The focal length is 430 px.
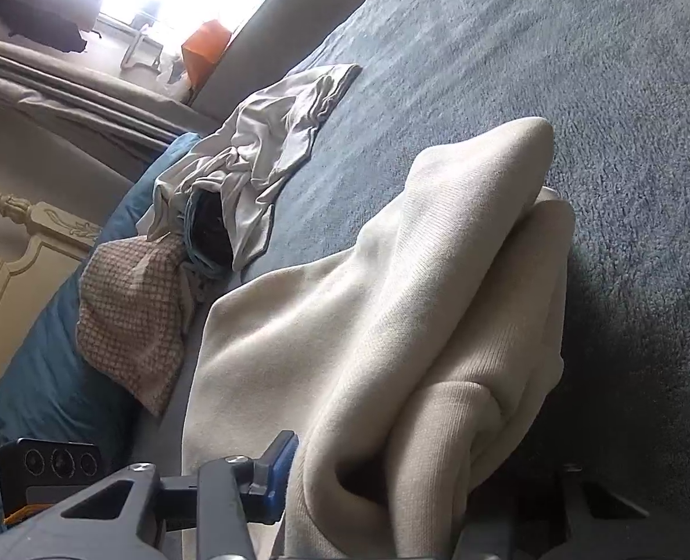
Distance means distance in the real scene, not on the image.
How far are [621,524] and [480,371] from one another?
0.04 meters

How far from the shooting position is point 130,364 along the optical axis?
2.069 ft

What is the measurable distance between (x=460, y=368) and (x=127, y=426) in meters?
0.75

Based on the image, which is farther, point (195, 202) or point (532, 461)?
point (195, 202)

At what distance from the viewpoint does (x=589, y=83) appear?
20.7cm

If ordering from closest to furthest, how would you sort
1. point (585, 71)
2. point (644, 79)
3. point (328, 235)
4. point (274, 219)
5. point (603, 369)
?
point (603, 369), point (644, 79), point (585, 71), point (328, 235), point (274, 219)

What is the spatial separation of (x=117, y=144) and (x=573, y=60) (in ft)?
5.10

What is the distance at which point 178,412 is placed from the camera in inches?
20.37

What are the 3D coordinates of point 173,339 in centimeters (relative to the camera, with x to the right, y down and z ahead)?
(-25.4, 8.3, 60.7)

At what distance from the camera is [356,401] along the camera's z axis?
0.09 meters

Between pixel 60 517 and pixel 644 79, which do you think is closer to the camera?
pixel 60 517

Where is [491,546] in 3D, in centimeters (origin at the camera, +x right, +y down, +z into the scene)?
(2.4, 4.3, 5.8)

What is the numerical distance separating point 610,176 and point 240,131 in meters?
0.61

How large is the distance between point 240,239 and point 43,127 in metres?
1.39

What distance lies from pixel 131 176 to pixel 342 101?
1.26m

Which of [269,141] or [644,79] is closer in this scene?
[644,79]

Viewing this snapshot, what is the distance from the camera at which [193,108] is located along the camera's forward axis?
5.077 feet

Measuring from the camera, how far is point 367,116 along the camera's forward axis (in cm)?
42.2

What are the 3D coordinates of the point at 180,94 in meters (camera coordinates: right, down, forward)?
(-0.646, -0.758, 1.543)

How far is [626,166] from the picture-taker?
170mm

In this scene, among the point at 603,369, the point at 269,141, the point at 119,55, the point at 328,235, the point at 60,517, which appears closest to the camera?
the point at 60,517

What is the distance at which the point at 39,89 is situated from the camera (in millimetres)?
1199

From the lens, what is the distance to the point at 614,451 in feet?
0.42
